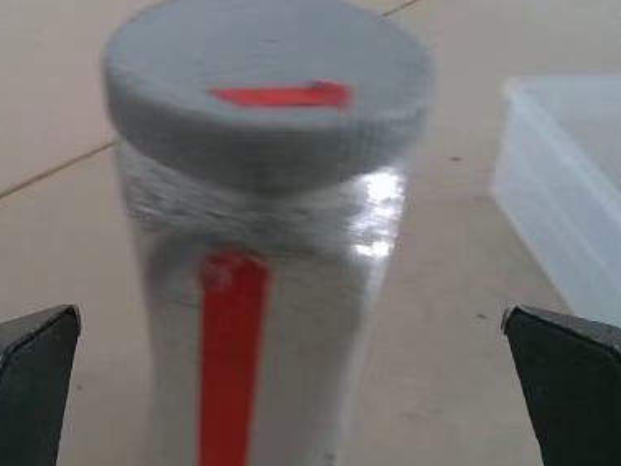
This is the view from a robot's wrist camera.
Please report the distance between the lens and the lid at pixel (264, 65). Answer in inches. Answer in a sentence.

Its depth is about 3.7 inches.

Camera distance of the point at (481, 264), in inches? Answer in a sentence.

Its depth is about 9.2 inches.

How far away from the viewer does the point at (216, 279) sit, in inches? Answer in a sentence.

It's 3.7 inches away.

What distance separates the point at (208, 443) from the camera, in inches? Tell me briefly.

Close to 4.7 inches.

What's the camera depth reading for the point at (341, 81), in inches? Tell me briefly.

Close to 3.7 inches.

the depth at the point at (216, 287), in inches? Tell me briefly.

About 3.8 inches from the camera.

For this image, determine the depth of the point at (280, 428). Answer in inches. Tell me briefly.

4.8 inches.

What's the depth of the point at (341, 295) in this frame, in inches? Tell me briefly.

Depth: 4.2 inches.

